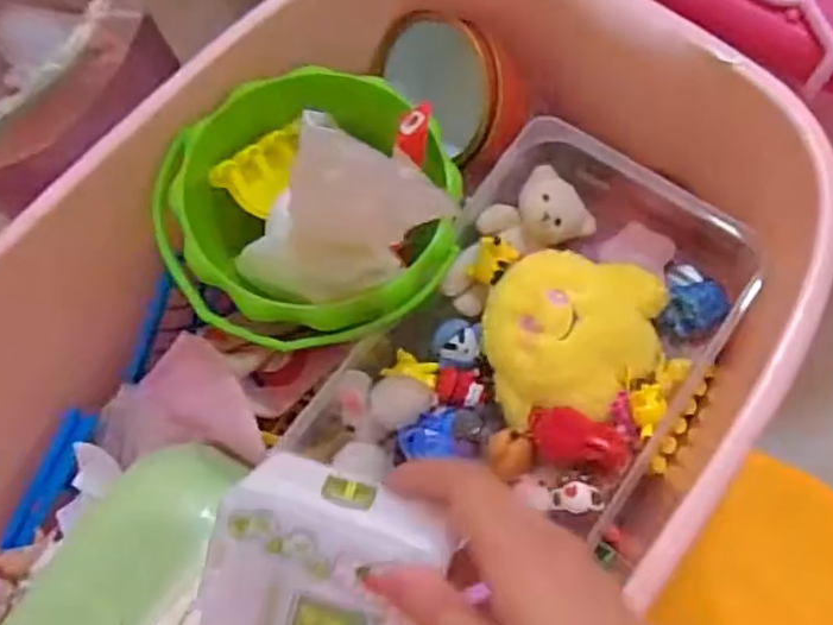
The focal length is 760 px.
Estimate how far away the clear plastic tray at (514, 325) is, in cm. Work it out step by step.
Endpoints: (556, 117), (370, 482)
True size ≈ 24.4 cm
Size in pixels = √((556 - 370)² + (482 - 117)²) = 410 px
Depth = focal length × true size / size in pixels = 760 × 24.4 / 410 = 45.2 cm
